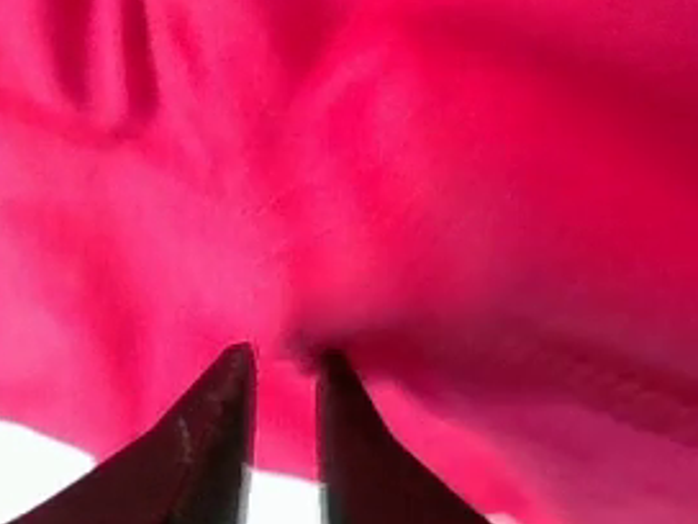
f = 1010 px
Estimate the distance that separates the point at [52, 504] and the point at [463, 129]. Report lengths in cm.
About 6 cm.
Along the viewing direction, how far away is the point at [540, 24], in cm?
About 11 cm.
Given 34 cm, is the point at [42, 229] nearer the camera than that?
Yes.
